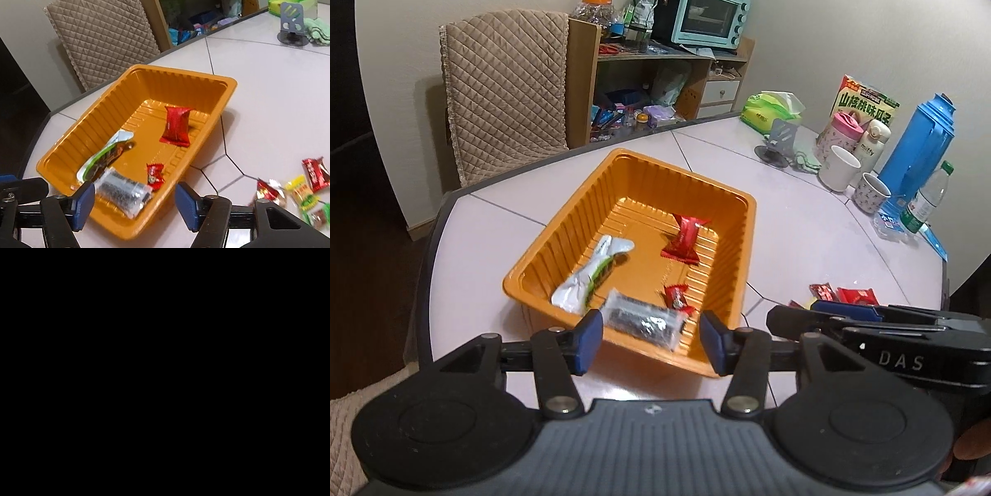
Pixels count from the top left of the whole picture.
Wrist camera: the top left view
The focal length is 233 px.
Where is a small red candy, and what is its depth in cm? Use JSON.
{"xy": [156, 172], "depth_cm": 32.2}
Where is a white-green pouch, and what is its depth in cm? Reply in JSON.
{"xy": [105, 156], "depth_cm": 37.1}
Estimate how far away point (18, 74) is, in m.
2.591
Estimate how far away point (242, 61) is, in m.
0.459
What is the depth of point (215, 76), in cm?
34.5
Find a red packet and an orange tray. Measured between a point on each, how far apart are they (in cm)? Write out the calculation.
Red packet: pixel (178, 125), depth ≈ 35.3 cm
Orange tray: pixel (226, 89), depth ≈ 31.9 cm
Gap in the image plane ≈ 8.5 cm
Depth gap = 35.3 − 31.9 = 3.4 cm
Straight-line distance = √(gap in the image plane² + depth gap²) = √(8.5² + 3.4²) = 9.2 cm
